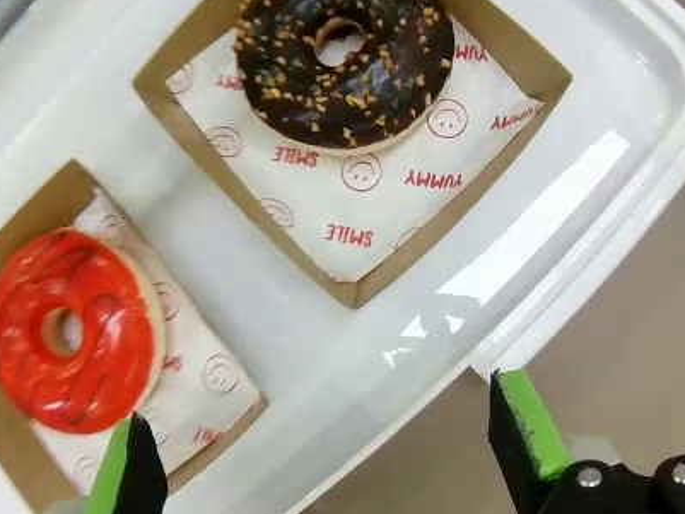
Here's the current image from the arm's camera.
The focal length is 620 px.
[INFO] nearest pick (the chocolate nut donut @ (345, 46), the surface at (614, 480)): The surface at (614, 480).
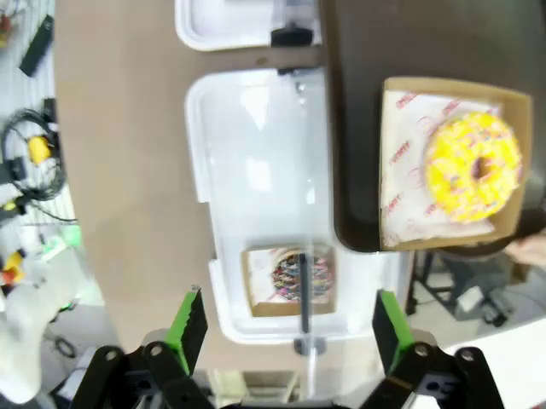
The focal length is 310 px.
[INFO] nearest pick (the yellow sprinkled donut @ (471, 166), the dark sprinkled donut @ (300, 276)): The yellow sprinkled donut.
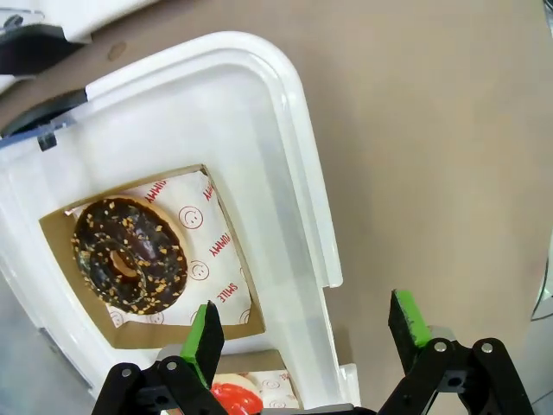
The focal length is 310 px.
[INFO] nearest pick (the surface at (403, 213), the chocolate nut-flecked donut @ (128, 254)): The chocolate nut-flecked donut @ (128, 254).
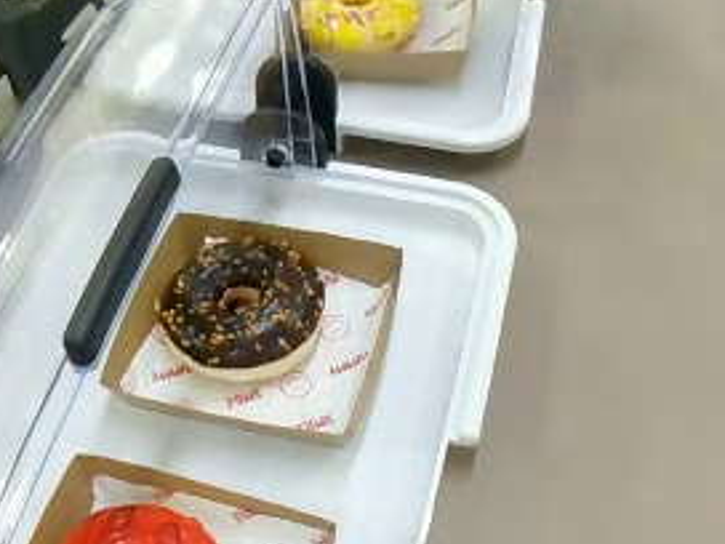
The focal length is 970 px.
[INFO] nearest pick (the surface at (347, 177), the surface at (246, 500)): The surface at (246, 500).
